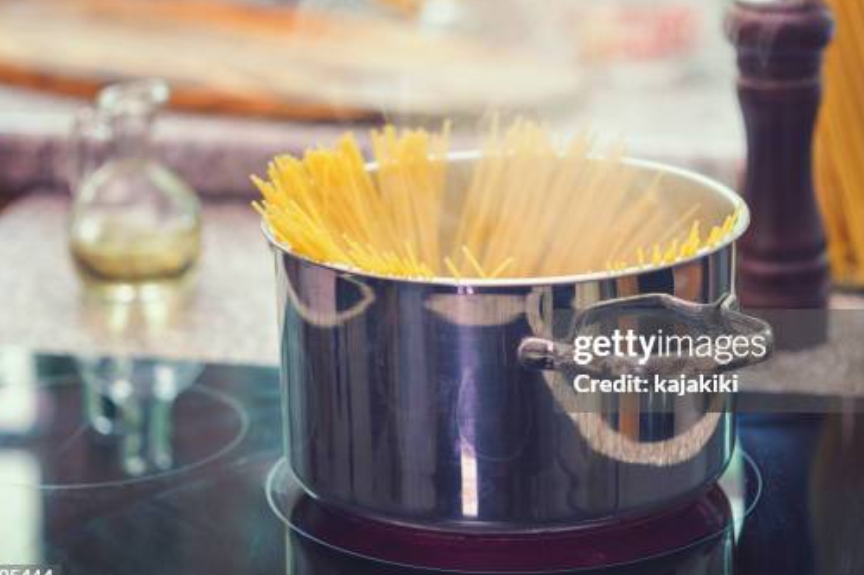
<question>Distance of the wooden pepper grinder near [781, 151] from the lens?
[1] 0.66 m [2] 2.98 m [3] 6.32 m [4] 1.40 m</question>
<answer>[4] 1.40 m</answer>
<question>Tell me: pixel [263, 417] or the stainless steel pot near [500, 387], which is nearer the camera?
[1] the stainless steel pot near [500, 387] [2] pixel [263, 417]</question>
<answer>[1] the stainless steel pot near [500, 387]</answer>
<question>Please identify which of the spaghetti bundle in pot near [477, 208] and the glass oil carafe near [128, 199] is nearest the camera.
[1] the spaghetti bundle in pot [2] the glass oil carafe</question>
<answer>[1] the spaghetti bundle in pot</answer>
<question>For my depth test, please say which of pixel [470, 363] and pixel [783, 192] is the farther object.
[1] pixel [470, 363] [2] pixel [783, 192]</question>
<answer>[2] pixel [783, 192]</answer>
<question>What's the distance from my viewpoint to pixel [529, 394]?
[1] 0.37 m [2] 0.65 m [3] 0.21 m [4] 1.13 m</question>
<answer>[4] 1.13 m</answer>
